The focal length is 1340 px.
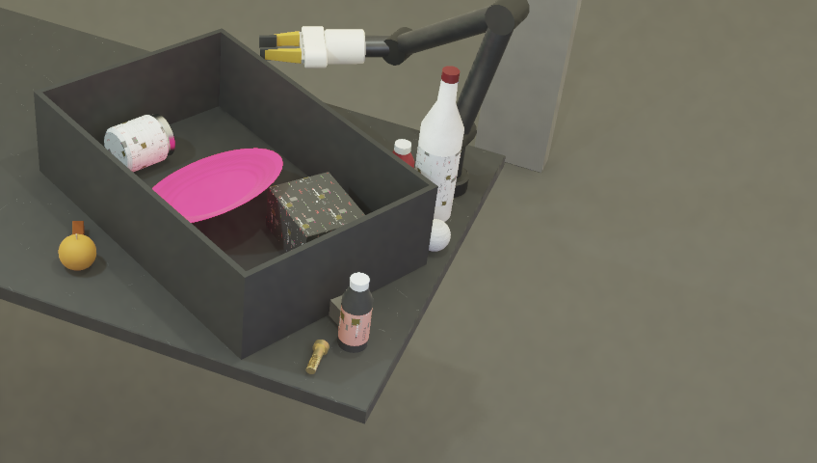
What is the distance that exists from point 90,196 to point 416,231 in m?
0.564

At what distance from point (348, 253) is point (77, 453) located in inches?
41.17

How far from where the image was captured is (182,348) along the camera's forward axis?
2.107m

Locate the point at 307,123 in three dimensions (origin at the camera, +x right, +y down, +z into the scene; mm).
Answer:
(-182, -194, 2428)

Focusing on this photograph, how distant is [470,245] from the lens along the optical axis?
357.4 centimetres

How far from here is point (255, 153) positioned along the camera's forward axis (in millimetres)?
2421

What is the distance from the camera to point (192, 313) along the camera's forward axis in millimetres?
2170

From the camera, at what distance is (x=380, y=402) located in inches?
121.54

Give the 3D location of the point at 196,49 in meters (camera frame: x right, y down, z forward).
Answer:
(-0.398, -0.340, 2.512)

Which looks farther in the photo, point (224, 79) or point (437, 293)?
point (437, 293)

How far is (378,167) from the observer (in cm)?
231.5

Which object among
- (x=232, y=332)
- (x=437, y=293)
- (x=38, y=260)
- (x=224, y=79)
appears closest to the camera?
(x=232, y=332)

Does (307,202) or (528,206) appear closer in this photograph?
(307,202)

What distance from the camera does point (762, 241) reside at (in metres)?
3.728

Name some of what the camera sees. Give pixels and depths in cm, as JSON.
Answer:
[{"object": "bolt", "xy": [317, 355], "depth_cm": 209.8}, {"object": "box", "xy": [308, 209], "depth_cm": 227.4}]

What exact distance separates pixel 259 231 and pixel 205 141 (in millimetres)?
286

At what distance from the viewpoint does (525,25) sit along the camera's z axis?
3611 mm

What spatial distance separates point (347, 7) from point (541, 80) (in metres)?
1.045
